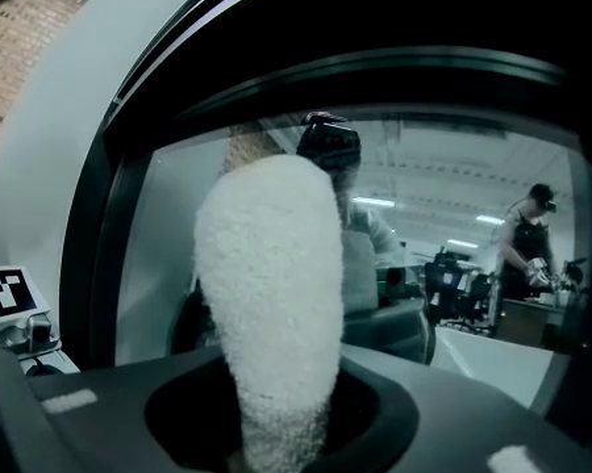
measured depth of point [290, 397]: 6.1 centimeters
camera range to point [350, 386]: 6.6 centimeters
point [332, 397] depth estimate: 7.0 centimeters
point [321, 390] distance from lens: 6.7 centimeters
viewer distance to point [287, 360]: 6.4 centimeters
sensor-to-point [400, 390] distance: 5.1 centimeters
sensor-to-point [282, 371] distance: 6.3 centimeters
